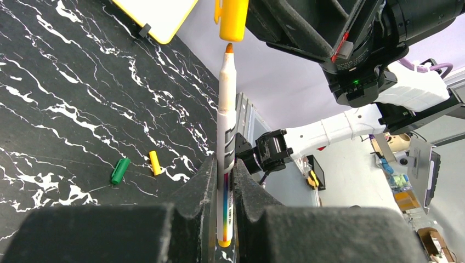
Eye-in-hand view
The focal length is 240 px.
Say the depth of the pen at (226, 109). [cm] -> Roughly 11.6 centimeters from the viewpoint.
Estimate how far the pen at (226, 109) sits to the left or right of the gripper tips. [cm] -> About 0.1 centimeters to the right.
